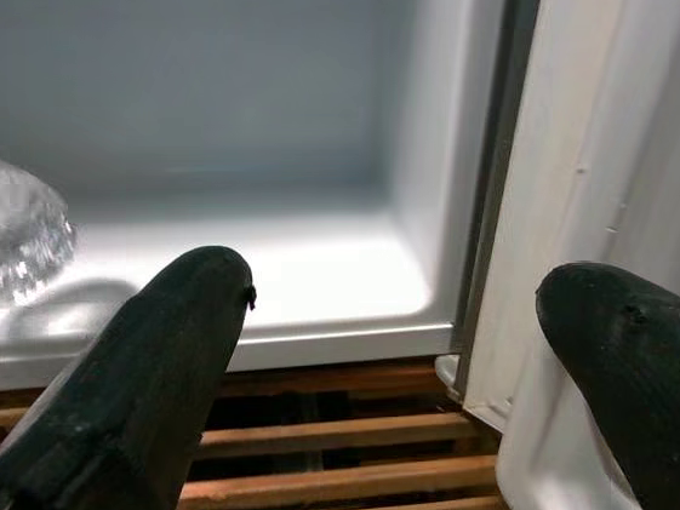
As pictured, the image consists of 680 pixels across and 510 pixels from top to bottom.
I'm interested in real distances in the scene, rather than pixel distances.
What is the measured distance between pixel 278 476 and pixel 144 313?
0.618 feet

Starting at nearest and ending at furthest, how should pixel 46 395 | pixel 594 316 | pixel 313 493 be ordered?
pixel 46 395
pixel 594 316
pixel 313 493

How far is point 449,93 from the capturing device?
20.2cm

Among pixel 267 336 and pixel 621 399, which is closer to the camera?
pixel 621 399

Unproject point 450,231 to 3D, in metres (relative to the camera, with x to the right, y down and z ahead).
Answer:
(0.052, -0.011, 0.227)

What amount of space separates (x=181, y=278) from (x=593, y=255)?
9.7 cm

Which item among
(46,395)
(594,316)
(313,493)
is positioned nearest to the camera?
(46,395)

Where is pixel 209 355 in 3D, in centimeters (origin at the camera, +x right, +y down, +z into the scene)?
(-2.1, 1.6, 8.1)

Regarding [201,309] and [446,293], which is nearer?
[201,309]

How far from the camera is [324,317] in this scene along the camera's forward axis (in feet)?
0.846

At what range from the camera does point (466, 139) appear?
0.202 meters

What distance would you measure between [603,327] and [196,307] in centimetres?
6.6

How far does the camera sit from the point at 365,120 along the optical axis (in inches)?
14.80

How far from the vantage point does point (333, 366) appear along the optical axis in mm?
279

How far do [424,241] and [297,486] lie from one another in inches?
5.25

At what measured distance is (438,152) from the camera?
223mm

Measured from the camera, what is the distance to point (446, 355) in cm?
26.5

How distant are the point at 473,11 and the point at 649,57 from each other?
3.66 inches

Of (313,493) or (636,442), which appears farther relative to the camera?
(313,493)

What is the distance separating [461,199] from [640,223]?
108 mm

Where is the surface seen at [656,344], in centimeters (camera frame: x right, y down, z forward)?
(4.5, 1.3, 6.8)

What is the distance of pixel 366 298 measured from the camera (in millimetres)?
266

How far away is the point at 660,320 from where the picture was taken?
69mm
